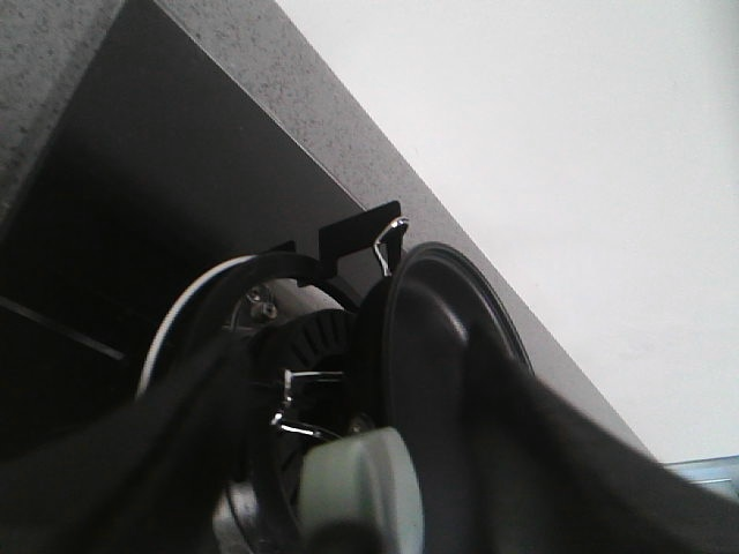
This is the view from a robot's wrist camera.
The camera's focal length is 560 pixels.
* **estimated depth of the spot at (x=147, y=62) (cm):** 27
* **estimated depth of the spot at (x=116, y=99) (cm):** 24
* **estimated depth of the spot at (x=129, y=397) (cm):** 21
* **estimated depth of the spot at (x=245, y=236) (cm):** 29
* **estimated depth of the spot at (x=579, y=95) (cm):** 42
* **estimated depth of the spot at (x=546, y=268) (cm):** 60
